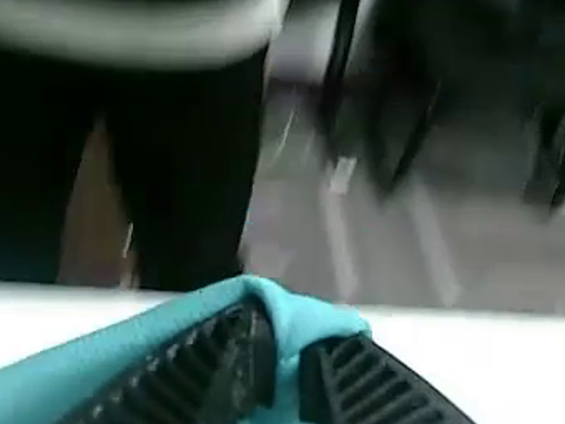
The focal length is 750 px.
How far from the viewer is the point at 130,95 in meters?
0.81

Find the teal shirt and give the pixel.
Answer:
(288, 310)

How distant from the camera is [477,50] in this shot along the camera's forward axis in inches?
64.34

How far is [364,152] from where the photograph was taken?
1911 millimetres

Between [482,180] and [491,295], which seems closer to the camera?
[491,295]

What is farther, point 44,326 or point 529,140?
point 529,140

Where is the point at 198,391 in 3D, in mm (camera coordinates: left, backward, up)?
(12, -107, -25)

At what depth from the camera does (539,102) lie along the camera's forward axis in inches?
63.47

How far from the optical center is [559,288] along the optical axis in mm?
1599

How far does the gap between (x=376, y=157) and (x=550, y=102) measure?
1.506 ft

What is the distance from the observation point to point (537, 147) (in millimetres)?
2017

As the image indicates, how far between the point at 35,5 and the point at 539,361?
1.798 ft

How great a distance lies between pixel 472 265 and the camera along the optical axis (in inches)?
63.88

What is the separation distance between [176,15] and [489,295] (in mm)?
1059

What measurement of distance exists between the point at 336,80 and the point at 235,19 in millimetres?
1183

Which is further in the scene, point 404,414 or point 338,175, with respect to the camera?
point 338,175

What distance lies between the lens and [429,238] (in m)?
1.68

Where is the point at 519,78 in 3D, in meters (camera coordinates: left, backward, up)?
(-0.509, -1.588, 0.286)
